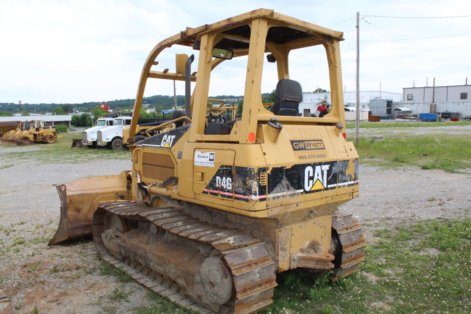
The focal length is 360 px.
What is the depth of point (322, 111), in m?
4.555
